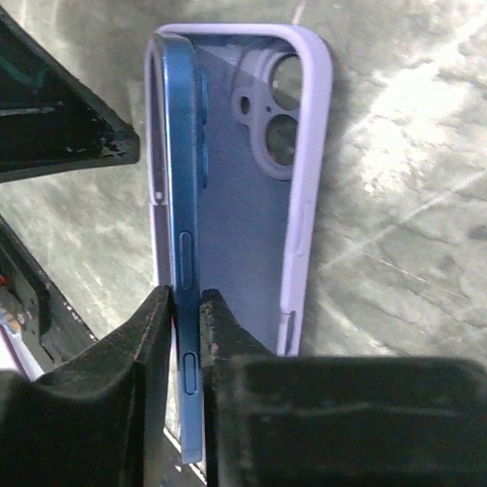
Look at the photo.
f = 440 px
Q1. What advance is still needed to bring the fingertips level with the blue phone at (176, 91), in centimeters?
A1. Roughly 0.8 centimeters.

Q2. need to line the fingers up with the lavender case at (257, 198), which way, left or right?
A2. Right.

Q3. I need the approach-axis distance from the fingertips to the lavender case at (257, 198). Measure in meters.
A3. Roughly 0.030 meters.

